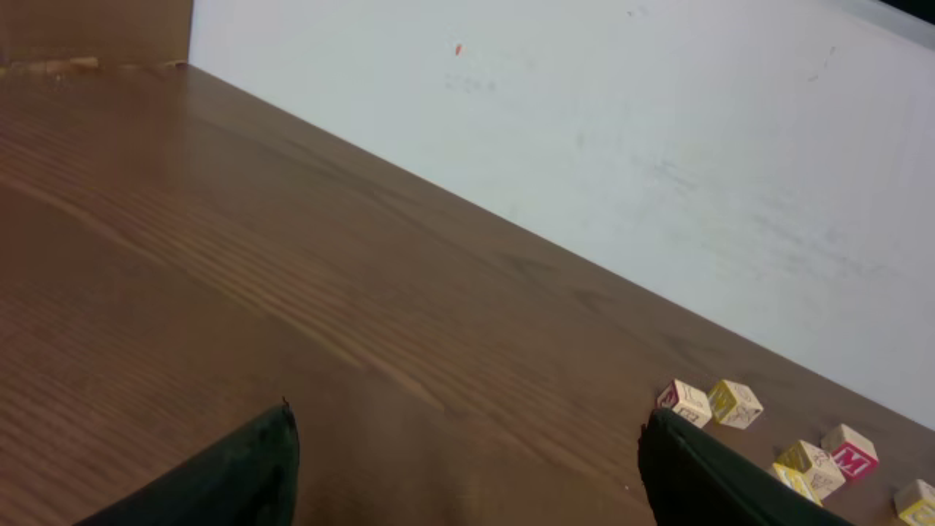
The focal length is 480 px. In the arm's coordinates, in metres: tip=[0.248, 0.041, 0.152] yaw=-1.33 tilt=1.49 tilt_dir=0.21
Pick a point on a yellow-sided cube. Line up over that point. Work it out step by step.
Yellow-sided cube: at (735, 403)
Going straight down, the gripper lands: below the image
Error right in the image ≈ 0.309 m
Error up in the image ≈ 0.229 m
Image right, in the arm's axes = (cos(yaw), sin(yaw)) = (cos(-1.33), sin(-1.33)) = (0.238, -0.971)
Image up, in the arm's axes = (-sin(yaw), cos(yaw)) = (0.971, 0.238)
Move = error right * image right + error up * image up = 0.309 * (0.238, -0.971) + 0.229 * (0.971, 0.238) = (0.296, -0.246) m
Target = tip + move = (0.248, 0.041) + (0.296, -0.246) = (0.544, -0.205) m
Distance to move = sqrt(0.296^2 + (-0.246)^2) = 0.385 m
Lined up before the move (within 0.02 m)? 0.385 >= 0.02, so no
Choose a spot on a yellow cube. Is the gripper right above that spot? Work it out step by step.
Yellow cube: at (804, 458)
Going straight down, the gripper lands: below the image
Error right in the image ≈ 0.353 m
Error up in the image ≈ 0.185 m
Image right, in the arm's axes = (cos(yaw), sin(yaw)) = (cos(-1.33), sin(-1.33)) = (0.238, -0.971)
Image up, in the arm's axes = (-sin(yaw), cos(yaw)) = (0.971, 0.238)
Move = error right * image right + error up * image up = 0.353 * (0.238, -0.971) + 0.185 * (0.971, 0.238) = (0.264, -0.299) m
Target = tip + move = (0.248, 0.041) + (0.264, -0.299) = (0.512, -0.258) m
Distance to move = sqrt(0.264^2 + (-0.299)^2) = 0.399 m
Lined up (within 0.02 m)? 0.399 >= 0.02, so no
